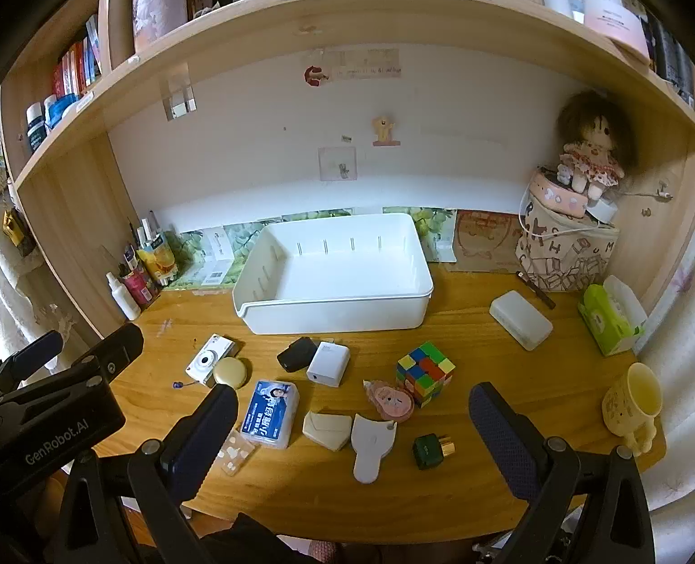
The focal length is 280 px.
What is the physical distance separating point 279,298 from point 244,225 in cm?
20.5

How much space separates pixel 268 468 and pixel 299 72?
611 mm

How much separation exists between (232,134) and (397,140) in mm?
318

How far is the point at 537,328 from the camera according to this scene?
371 mm

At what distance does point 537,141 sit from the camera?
40.5 cm

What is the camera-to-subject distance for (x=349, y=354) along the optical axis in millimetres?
396

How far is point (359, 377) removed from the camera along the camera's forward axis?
0.380 m

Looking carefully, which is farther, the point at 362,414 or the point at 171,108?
the point at 171,108

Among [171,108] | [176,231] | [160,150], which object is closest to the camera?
[171,108]

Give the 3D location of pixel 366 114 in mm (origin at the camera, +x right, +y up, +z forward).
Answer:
(32, 299, 432)

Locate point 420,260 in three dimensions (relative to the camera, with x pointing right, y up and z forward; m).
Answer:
(0.122, 0.036, 0.456)

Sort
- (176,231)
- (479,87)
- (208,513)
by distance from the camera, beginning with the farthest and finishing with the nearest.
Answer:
(176,231), (479,87), (208,513)

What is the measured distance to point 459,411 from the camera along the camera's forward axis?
319 millimetres

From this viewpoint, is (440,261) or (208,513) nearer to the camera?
(208,513)

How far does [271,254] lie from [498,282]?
1.573 feet

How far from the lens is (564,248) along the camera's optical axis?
0.395 m

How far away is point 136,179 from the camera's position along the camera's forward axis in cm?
51.2

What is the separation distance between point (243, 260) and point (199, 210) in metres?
0.167

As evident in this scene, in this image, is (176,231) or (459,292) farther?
(176,231)

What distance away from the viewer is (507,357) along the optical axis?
0.371 metres

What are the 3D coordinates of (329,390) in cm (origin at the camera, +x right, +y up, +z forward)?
(-2.6, -15.1, 36.7)

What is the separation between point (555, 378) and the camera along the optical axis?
1.069 feet

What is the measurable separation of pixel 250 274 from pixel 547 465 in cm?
49.9
